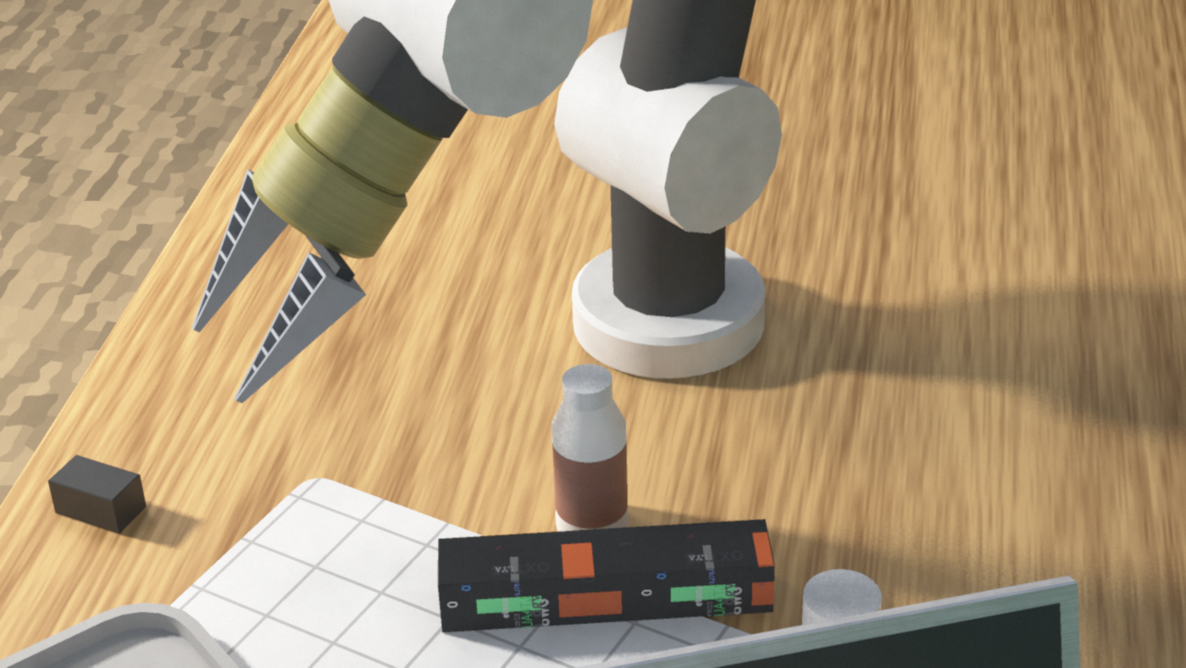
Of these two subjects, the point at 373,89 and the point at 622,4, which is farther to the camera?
the point at 622,4

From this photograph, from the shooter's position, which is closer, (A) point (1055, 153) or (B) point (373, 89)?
(B) point (373, 89)

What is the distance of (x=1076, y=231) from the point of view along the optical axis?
1.53 meters

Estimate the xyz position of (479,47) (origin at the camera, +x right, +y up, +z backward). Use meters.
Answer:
(-0.061, 0.154, -1.089)

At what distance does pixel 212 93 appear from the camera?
11.328 ft

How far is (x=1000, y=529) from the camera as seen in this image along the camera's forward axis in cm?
125.4

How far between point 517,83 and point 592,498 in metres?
0.27

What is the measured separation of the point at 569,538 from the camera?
1.20 metres

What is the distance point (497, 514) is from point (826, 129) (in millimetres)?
546

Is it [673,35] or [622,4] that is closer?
[673,35]

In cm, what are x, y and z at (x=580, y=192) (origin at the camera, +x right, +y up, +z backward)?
(-1.0, 11.1, -159.9)

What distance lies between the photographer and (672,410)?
1.36 meters

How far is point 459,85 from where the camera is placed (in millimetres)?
1091

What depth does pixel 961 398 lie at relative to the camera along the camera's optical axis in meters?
1.36

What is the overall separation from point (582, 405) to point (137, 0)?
9.114 feet

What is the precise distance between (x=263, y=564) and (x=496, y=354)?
0.26m

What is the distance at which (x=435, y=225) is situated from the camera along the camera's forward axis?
1564 mm
